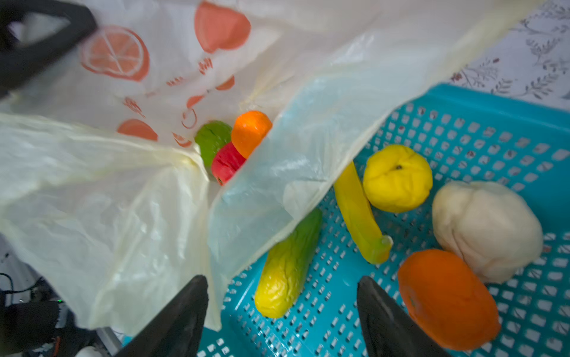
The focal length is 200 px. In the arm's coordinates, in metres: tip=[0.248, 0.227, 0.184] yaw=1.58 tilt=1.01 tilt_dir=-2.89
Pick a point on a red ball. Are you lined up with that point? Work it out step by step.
Red ball: at (227, 164)
Going straight down, the gripper lands at: (331, 288)
Error right in the image ~ -0.111 m
Error up in the image ~ 0.138 m
Image right, in the arm's axes = (cos(yaw), sin(yaw)) = (cos(1.58), sin(1.58)) = (-0.009, 1.000)
Image up, in the arm's axes = (-sin(yaw), cos(yaw)) = (-1.000, -0.009)
Move = error right * image right + error up * image up = -0.111 * (-0.009, 1.000) + 0.138 * (-1.000, -0.009) = (-0.137, -0.112) m
Goal = tip + move = (0.248, 0.227) + (-0.137, -0.112) = (0.111, 0.115) m
Distance to move = sqrt((-0.137)**2 + (-0.112)**2) = 0.177 m
Lined up (within 0.02 m)? 0.177 >= 0.02, so no
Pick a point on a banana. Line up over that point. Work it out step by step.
Banana: at (357, 213)
Going straight down, the gripper lands at: (331, 288)
Error right in the image ~ 0.043 m
Error up in the image ~ 0.070 m
Image right, in the arm's axes = (cos(yaw), sin(yaw)) = (cos(1.58), sin(1.58)) = (-0.009, 1.000)
Image up, in the arm's axes = (-sin(yaw), cos(yaw)) = (-1.000, -0.009)
Move = error right * image right + error up * image up = 0.043 * (-0.009, 1.000) + 0.070 * (-1.000, -0.009) = (-0.070, 0.042) m
Goal = tip + move = (0.248, 0.227) + (-0.070, 0.042) = (0.178, 0.269) m
Distance to move = sqrt((-0.070)**2 + 0.042**2) = 0.082 m
Lined up to begin with (within 0.02 m)? 0.082 >= 0.02, so no
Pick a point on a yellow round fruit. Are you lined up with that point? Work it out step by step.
Yellow round fruit: at (396, 179)
Going straight down, the gripper lands at: (331, 288)
Error right in the image ~ 0.083 m
Error up in the image ~ 0.088 m
Image right, in the arm's axes = (cos(yaw), sin(yaw)) = (cos(1.58), sin(1.58)) = (-0.009, 1.000)
Image up, in the arm's axes = (-sin(yaw), cos(yaw)) = (-1.000, -0.009)
Move = error right * image right + error up * image up = 0.083 * (-0.009, 1.000) + 0.088 * (-1.000, -0.009) = (-0.089, 0.082) m
Goal = tip + move = (0.248, 0.227) + (-0.089, 0.082) = (0.159, 0.309) m
Distance to move = sqrt((-0.089)**2 + 0.082**2) = 0.121 m
Lined up (within 0.02 m)? 0.121 >= 0.02, so no
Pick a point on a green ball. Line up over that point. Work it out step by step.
Green ball: at (213, 142)
Going straight down, the gripper lands at: (331, 288)
Error right in the image ~ -0.150 m
Error up in the image ~ 0.188 m
Image right, in the arm's axes = (cos(yaw), sin(yaw)) = (cos(1.58), sin(1.58)) = (-0.009, 1.000)
Image up, in the arm's axes = (-sin(yaw), cos(yaw)) = (-1.000, -0.009)
Move = error right * image right + error up * image up = -0.150 * (-0.009, 1.000) + 0.188 * (-1.000, -0.009) = (-0.187, -0.152) m
Goal = tip + move = (0.248, 0.227) + (-0.187, -0.152) = (0.061, 0.075) m
Distance to move = sqrt((-0.187)**2 + (-0.152)**2) = 0.241 m
Lined up to begin with (within 0.02 m)? 0.241 >= 0.02, so no
